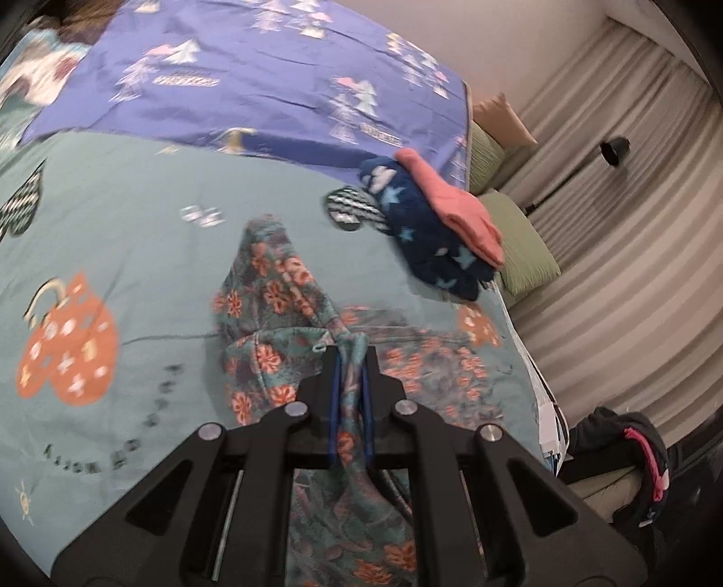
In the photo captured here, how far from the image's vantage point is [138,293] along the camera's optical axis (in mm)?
188

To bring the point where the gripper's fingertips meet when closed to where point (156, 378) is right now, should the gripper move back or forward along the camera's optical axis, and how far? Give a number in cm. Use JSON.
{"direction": "forward", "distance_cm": 2.8}

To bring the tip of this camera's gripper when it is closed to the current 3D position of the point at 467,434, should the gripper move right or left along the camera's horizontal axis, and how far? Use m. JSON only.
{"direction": "right", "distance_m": 0.034}

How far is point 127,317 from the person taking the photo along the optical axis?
17.3 cm

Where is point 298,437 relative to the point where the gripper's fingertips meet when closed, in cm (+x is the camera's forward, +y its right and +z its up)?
(-6.2, -1.4, -0.8)

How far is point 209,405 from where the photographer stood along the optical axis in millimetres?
167

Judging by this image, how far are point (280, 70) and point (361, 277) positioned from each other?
658 millimetres

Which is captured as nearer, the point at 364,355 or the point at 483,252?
the point at 364,355

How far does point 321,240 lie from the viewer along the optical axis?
346 mm

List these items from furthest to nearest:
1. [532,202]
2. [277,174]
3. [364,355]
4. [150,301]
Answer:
[532,202] → [277,174] → [150,301] → [364,355]

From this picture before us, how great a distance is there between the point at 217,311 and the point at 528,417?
523 mm

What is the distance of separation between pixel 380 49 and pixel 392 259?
36.19 inches

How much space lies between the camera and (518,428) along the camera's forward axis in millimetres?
355

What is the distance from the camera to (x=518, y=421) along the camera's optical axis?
0.366 metres

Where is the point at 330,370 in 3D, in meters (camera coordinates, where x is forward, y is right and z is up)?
(0.097, -0.007, -0.031)

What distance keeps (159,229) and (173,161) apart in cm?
13.5

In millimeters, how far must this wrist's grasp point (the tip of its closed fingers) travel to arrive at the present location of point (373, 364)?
29

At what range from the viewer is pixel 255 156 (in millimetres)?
500

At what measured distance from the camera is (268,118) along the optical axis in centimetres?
53.0

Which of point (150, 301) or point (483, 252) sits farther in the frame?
point (483, 252)

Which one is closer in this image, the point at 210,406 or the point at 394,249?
the point at 210,406

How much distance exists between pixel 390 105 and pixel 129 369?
0.995 m

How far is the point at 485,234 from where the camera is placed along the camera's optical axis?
1.381 ft

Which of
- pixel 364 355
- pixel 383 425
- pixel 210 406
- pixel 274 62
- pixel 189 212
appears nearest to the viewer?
pixel 383 425

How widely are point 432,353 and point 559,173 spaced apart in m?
1.431

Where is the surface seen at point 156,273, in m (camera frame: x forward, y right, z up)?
(0.207, -0.174, 0.011)

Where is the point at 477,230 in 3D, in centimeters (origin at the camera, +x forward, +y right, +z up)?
(39.1, 19.7, 8.6)
